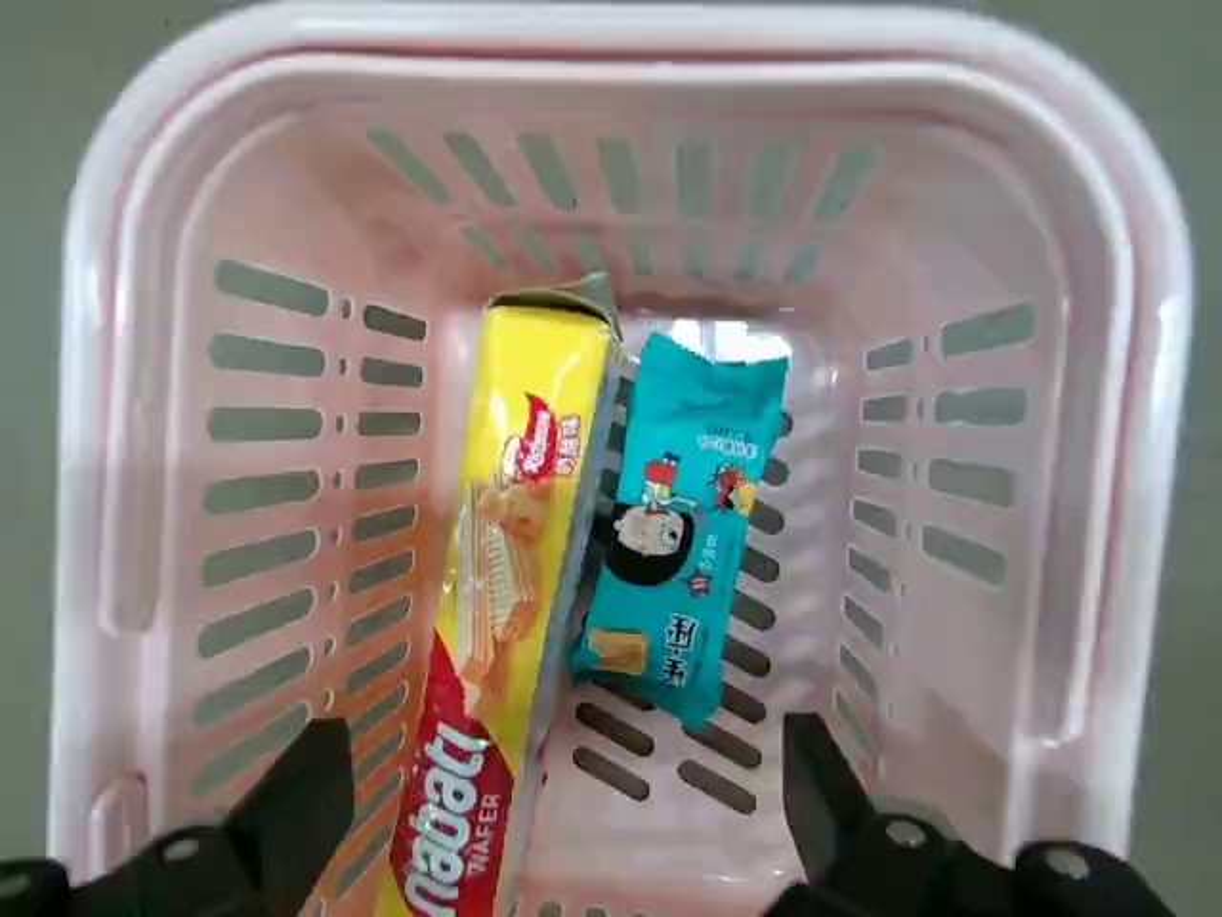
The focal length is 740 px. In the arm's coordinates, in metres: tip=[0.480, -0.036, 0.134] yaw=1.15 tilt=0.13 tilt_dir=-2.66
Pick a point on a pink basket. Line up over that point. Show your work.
Pink basket: pixel (172, 383)
Spot straight below the gripper: (618, 616)
Error right in the picture: about -0.082 m
Error up in the picture: about 0.072 m
Picture right, in the arm's axes = (cos(yaw), sin(yaw)) = (cos(1.15), sin(1.15)) = (0.408, 0.913)
Picture up, in the arm's axes = (-sin(yaw), cos(yaw)) = (-0.913, 0.408)
Move = error right * picture right + error up * picture up = -0.082 * (0.408, 0.913) + 0.072 * (-0.913, 0.408) = (-0.099, -0.045) m
Target = tip + move = (0.480, -0.036) + (-0.099, -0.045) = (0.381, -0.081) m
Distance to move = sqrt((-0.099)^2 + (-0.045)^2) = 0.109 m
Already lined up (within 0.02 m)? 0.109 >= 0.02, so no
